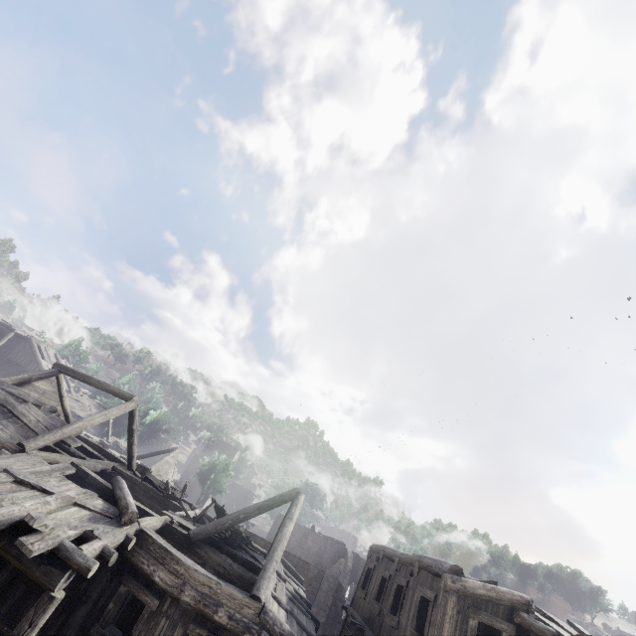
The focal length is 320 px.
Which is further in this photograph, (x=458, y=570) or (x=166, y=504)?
(x=166, y=504)

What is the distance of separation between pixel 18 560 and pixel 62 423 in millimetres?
6577

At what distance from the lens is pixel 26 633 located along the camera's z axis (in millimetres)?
6898

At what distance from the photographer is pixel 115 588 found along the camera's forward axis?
30.0 feet

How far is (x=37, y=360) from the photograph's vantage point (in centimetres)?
3644

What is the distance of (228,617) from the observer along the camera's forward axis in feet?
29.1

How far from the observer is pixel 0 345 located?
34938 millimetres

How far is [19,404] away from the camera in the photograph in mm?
12508

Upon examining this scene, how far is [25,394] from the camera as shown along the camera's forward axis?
13398mm

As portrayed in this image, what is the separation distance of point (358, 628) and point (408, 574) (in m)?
3.92

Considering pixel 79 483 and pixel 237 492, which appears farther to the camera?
pixel 237 492

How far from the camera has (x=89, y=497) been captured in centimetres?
978

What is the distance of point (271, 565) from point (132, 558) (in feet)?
13.7

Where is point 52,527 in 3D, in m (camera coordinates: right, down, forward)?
(-6.54, 5.15, 7.83)

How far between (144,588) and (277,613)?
413cm

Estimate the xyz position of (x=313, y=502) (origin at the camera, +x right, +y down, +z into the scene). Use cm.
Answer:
(-96, 3974, 6856)

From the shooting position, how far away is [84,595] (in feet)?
29.1

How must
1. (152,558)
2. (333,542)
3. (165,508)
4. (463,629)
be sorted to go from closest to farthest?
1. (463,629)
2. (152,558)
3. (165,508)
4. (333,542)

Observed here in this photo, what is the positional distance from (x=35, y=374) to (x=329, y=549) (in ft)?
143

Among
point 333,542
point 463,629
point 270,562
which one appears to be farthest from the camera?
point 333,542

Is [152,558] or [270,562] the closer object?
[152,558]

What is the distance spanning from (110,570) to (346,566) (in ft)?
131

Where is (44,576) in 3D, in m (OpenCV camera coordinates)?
(-6.37, 6.02, 7.40)
